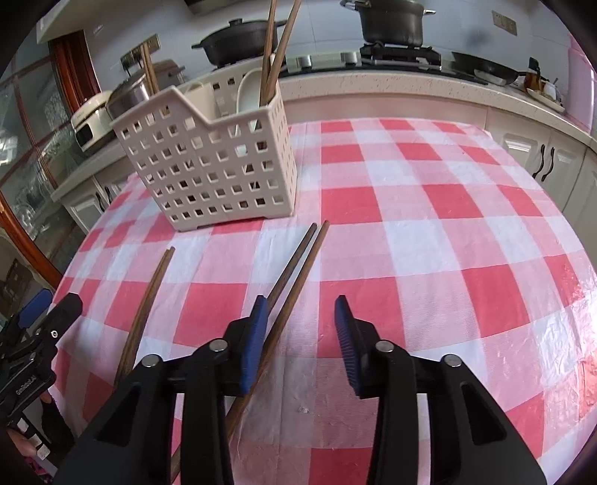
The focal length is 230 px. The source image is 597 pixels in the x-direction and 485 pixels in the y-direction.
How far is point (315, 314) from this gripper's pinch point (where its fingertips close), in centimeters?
2.6

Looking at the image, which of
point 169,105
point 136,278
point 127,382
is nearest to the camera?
point 127,382

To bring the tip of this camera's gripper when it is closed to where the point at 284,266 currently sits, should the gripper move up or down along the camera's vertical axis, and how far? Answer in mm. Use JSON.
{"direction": "up", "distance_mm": 21}

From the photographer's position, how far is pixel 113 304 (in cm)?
18.8

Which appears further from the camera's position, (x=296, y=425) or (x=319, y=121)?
(x=319, y=121)

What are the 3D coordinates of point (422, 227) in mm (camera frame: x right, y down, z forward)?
(109, -17, 184)

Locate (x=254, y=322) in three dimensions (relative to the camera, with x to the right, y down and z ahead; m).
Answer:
(-0.020, 0.032, 0.094)

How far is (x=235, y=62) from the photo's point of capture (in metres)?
0.486

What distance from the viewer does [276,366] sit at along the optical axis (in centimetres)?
13.1

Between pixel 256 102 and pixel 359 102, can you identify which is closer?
pixel 256 102

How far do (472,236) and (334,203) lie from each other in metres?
0.139

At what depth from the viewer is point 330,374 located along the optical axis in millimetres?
123

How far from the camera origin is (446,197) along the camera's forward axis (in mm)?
205

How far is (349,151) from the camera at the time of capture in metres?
0.299

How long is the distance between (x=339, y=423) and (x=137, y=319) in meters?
0.191

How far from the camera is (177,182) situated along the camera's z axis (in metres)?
0.190

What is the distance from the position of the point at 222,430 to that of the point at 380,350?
5.9 centimetres

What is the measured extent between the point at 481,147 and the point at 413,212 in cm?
25.3

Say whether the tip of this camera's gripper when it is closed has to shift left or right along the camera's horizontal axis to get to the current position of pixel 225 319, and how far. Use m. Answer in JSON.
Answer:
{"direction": "left", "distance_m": 0.057}

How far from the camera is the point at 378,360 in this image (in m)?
0.073

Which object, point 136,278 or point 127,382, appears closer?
point 127,382

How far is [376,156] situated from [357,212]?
0.121m

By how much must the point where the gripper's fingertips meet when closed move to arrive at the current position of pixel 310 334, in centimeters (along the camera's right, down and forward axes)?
(0.6, 2.1, 1.3)

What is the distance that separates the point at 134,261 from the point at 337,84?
42.3cm

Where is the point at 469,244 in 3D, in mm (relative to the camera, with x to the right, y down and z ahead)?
(148, -2, 162)

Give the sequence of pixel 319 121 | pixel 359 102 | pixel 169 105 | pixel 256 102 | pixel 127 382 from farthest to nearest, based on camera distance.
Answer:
pixel 319 121 → pixel 359 102 → pixel 256 102 → pixel 169 105 → pixel 127 382

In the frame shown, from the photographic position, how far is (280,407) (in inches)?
4.42
